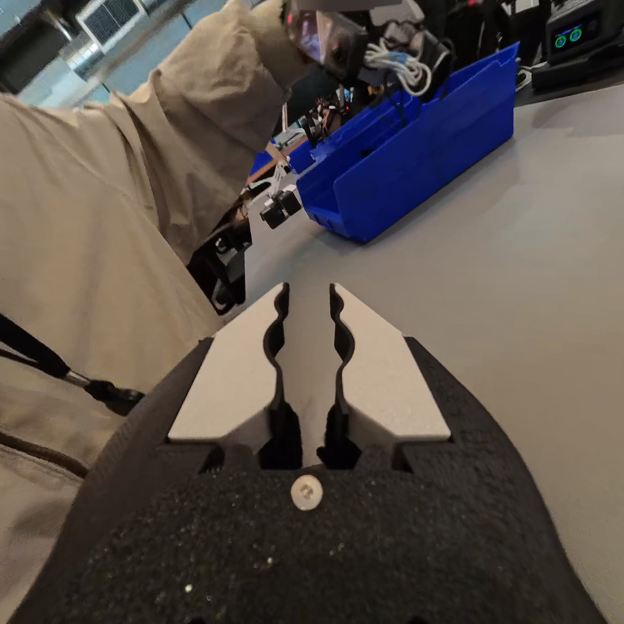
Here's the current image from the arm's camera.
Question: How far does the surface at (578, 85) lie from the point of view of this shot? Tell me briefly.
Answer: The distance from the camera to the surface at (578, 85) is 37.9 cm.

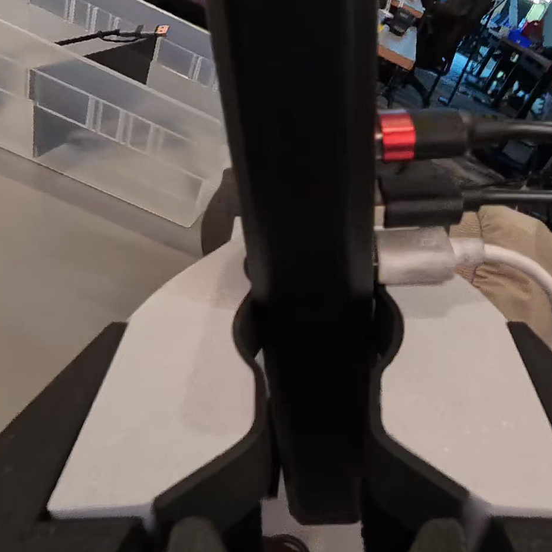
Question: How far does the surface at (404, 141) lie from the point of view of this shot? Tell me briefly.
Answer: The distance from the camera to the surface at (404, 141) is 7.8 cm.

